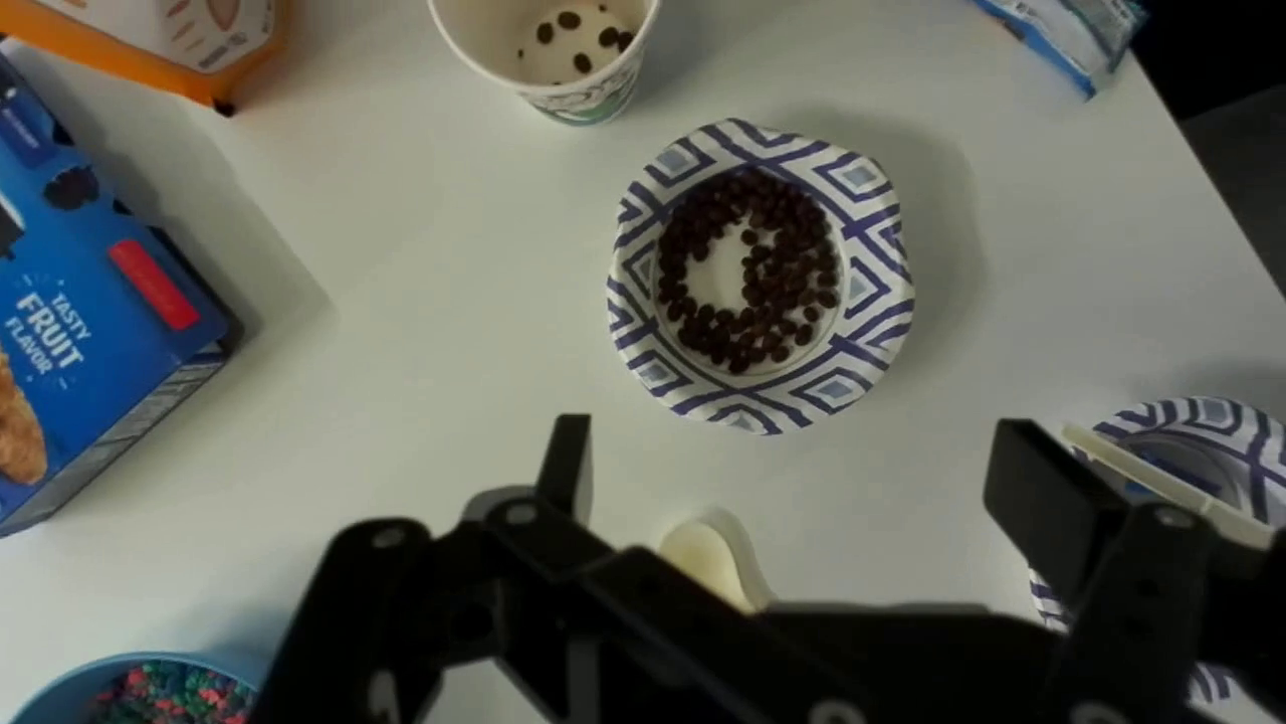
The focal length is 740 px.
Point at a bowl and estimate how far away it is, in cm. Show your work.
Location: (770, 400)
Edges: (615, 247), (911, 313)
Size in pixels = √((911 - 615)² + (313 - 247)²) = 303 px
True size ≈ 14.3 cm
Depth = focal length × true size / size in pixels = 740 × 14.3 / 303 = 34.9 cm
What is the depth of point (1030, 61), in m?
0.365
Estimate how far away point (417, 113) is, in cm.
38.3
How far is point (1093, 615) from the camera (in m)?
0.086
